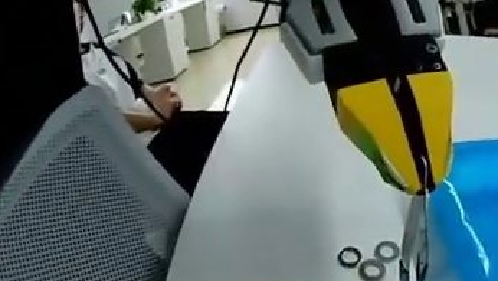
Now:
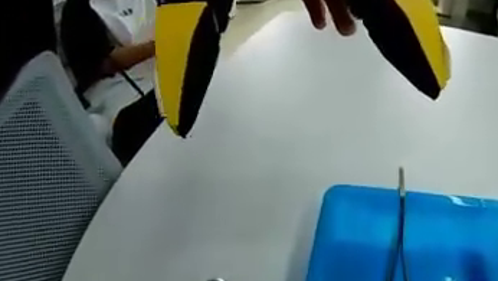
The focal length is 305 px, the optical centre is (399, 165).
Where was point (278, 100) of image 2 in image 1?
[317, 113]
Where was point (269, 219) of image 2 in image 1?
[367, 195]
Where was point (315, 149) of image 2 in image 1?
hidden
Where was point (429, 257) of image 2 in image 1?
[494, 190]
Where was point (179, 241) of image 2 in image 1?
[292, 232]
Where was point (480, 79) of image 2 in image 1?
[465, 72]
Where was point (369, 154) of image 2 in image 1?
hidden
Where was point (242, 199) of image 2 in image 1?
[334, 187]
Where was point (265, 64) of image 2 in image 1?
[284, 88]
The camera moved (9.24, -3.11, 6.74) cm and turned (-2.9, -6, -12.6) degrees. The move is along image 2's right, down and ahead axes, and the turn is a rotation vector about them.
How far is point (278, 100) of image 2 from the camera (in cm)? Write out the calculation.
Match in image 1: (317, 113)
Lens distortion: too large to triangulate
Depth by eye ≈ 32.9 cm
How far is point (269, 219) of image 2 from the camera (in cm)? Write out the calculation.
Match in image 1: (367, 195)
Lens distortion: too large to triangulate
Depth by eye ≈ 21.1 cm
